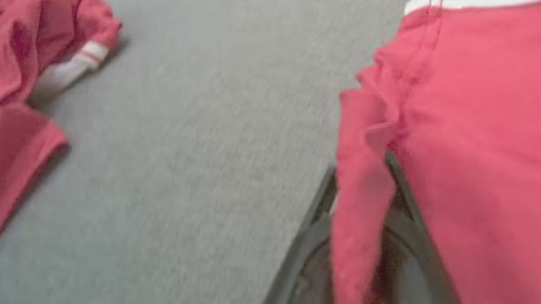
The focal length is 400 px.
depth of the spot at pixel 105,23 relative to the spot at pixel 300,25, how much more Approximately 2.6 in
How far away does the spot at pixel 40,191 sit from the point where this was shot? Approximately 10.0 in
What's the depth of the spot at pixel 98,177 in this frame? Approximately 9.4 in
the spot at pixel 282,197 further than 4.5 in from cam Yes
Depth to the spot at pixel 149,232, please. Approximately 7.9 in
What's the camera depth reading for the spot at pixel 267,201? Approximately 7.1 in
